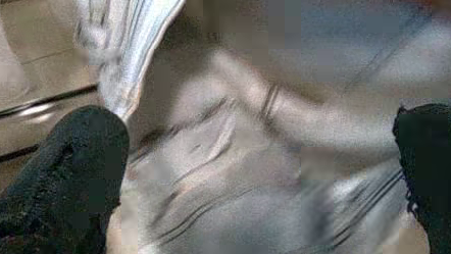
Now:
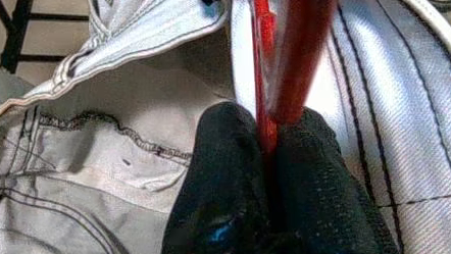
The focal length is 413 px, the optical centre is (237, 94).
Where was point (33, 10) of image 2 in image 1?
out of view
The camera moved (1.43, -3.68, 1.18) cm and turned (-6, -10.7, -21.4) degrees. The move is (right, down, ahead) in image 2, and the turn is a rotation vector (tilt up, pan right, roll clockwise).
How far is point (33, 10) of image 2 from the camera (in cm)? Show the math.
In image 1: out of view, so can't triangulate
Depth by eye ≈ 103.2 cm
